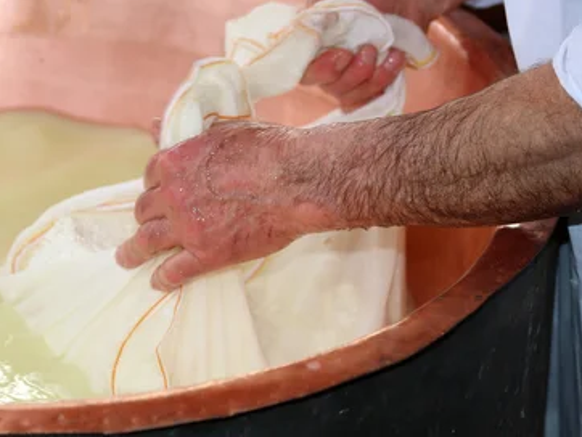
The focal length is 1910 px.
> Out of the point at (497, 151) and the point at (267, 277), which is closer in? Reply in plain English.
It's the point at (497, 151).
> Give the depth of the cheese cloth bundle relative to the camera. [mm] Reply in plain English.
Somewhere near 1134 millimetres.
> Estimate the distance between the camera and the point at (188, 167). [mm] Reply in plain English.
Roughly 1080 millimetres from the viewpoint.
